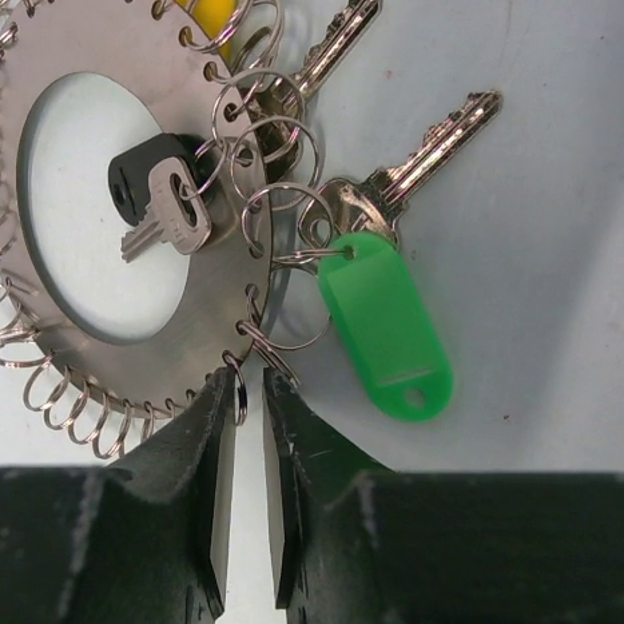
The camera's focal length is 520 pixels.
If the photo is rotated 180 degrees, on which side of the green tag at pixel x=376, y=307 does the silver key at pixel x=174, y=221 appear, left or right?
right

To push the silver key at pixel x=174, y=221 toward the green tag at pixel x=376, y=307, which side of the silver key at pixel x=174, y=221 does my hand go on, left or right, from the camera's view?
left

